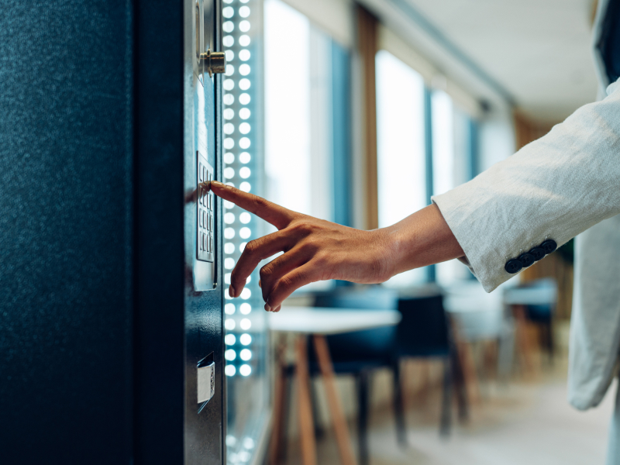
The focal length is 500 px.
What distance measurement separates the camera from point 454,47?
17.9 ft

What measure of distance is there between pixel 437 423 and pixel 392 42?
3.40 metres

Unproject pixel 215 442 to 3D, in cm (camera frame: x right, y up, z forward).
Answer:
(-10, -23, 55)

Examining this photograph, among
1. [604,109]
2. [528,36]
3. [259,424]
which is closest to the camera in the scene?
[604,109]

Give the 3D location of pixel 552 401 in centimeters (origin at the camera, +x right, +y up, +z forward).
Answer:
(201, -140, 411)

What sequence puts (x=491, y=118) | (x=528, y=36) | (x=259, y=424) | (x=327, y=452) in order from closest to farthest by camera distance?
(x=259, y=424) < (x=327, y=452) < (x=528, y=36) < (x=491, y=118)

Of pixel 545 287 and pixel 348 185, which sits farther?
pixel 545 287

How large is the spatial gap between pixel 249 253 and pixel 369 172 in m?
3.73

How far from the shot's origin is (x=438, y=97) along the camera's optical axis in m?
5.98

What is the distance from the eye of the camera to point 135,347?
0.42 meters

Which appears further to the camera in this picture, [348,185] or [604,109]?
[348,185]

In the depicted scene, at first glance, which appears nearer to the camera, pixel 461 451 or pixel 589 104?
pixel 589 104

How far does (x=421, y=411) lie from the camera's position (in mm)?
3852

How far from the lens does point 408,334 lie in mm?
3355

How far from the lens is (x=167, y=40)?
436 millimetres

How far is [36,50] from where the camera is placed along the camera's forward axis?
449mm

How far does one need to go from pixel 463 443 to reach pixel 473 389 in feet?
5.48

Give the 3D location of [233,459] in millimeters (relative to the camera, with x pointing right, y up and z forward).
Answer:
(-202, -601, 1317)

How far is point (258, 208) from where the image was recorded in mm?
555

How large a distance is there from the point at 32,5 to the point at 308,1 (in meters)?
3.39

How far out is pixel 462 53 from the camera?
5637 mm

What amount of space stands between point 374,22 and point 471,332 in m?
2.80

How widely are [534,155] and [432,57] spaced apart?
17.8ft
